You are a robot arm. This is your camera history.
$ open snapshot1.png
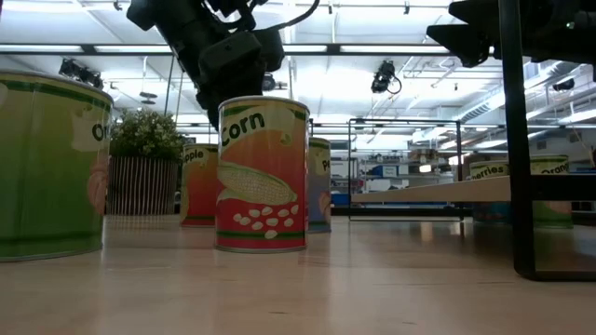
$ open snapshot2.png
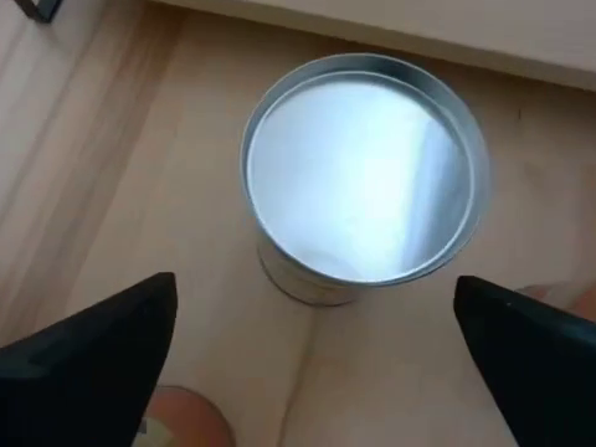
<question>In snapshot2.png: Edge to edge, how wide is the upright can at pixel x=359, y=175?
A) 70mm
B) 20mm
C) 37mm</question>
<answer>A)</answer>
